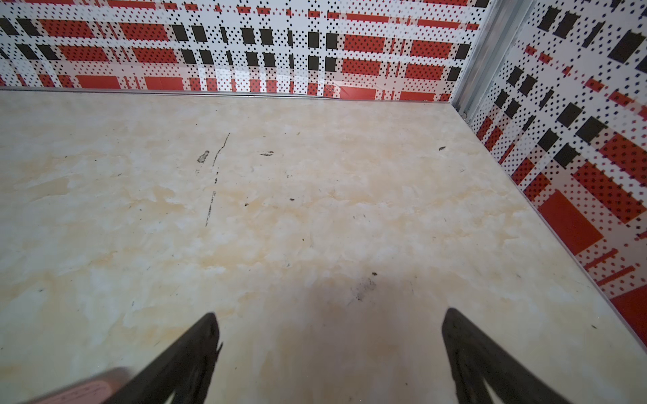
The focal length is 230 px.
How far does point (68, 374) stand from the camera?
0.457 feet

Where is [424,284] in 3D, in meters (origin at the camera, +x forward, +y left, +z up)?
(0.187, -0.080, -0.068)

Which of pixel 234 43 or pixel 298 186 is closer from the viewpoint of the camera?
pixel 298 186

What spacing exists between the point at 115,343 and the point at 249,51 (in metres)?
0.408

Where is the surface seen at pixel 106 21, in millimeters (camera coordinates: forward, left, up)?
(354, 345, 257)

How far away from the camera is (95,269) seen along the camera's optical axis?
0.181 metres

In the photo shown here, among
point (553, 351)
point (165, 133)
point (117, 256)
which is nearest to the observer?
point (553, 351)

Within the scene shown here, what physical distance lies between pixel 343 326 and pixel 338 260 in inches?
1.93

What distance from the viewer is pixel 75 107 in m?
0.330

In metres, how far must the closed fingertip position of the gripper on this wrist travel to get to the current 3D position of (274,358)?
0.082

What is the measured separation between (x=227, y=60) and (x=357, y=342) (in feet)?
1.476

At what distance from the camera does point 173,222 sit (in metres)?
0.213

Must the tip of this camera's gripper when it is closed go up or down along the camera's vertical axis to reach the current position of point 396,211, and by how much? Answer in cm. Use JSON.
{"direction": "up", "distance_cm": 3.6}

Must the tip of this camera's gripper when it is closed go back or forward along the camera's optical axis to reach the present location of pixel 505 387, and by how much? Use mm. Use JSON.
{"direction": "back", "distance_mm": 32}

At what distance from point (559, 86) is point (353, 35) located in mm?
291

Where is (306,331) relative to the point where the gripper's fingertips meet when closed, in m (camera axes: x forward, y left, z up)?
(0.067, 0.014, -0.039)

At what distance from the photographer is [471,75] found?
39.5 cm

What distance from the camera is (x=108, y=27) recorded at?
360mm

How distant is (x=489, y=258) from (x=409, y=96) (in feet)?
1.063

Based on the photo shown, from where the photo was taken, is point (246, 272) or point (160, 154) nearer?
point (246, 272)

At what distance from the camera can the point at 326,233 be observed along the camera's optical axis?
8.41 inches

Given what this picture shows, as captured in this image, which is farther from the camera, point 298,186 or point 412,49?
point 412,49

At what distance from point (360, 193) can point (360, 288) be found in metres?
0.099

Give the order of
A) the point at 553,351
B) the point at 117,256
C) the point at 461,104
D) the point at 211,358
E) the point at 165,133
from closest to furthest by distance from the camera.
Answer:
1. the point at 211,358
2. the point at 553,351
3. the point at 117,256
4. the point at 165,133
5. the point at 461,104

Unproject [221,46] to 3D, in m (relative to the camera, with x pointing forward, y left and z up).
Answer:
(0.386, 0.181, 0.241)

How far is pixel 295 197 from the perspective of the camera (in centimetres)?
24.0

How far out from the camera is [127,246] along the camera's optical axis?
19.5cm
